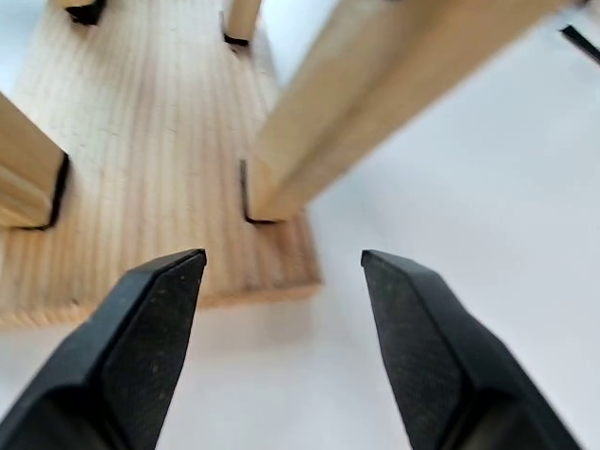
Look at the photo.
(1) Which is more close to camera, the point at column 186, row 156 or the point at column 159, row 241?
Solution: The point at column 159, row 241 is closer to the camera.
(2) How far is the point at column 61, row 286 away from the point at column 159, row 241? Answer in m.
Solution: ~0.040 m
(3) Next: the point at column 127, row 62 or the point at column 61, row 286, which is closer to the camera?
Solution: The point at column 61, row 286 is closest.
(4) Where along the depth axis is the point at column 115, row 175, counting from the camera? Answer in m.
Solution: It's about 0.141 m away.
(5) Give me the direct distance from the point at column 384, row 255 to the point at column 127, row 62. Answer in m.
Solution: That's roughly 0.197 m.
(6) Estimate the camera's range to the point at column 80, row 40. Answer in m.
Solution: Its depth is about 0.185 m.
